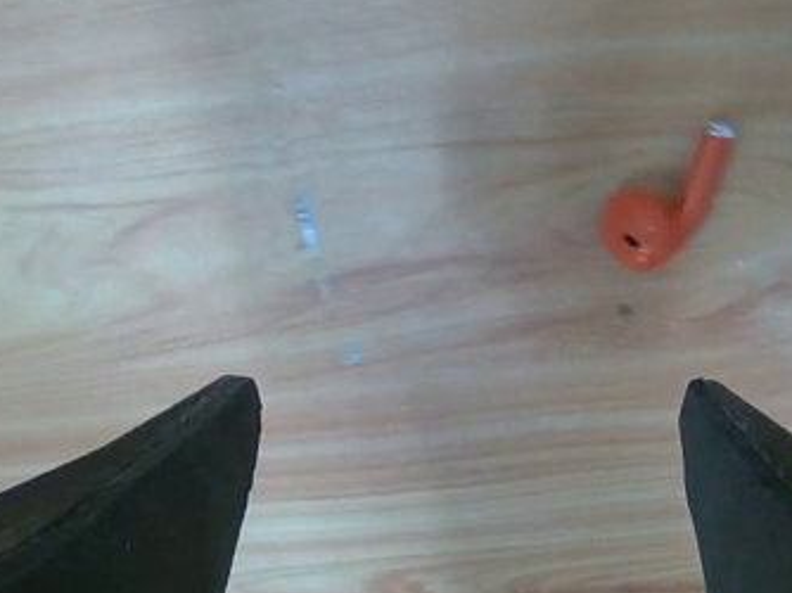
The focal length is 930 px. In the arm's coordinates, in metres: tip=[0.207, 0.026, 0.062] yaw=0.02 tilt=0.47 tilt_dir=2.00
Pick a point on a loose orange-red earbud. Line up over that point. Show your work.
Loose orange-red earbud: at (669, 207)
Going straight down, the gripper lands at: (526, 268)
Error right in the picture ≈ 0.029 m
Error up in the picture ≈ 0.018 m
Picture right, in the arm's axes = (cos(yaw), sin(yaw)) = (cos(0.02), sin(0.02)) = (1.000, 0.020)
Picture up, in the arm's axes = (-sin(yaw), cos(yaw)) = (-0.020, 1.000)
Move = error right × picture right + error up × picture up = 0.029 × (1.000, 0.020) + 0.018 × (-0.020, 1.000) = (0.029, 0.019) m
Goal = tip + move = (0.207, 0.026) + (0.029, 0.019) = (0.236, 0.045) m
Length of the move = √(0.029² + 0.019²) = 0.035 m
Lined up before moving (within 0.02 m)? 0.035 ≥ 0.02, so no
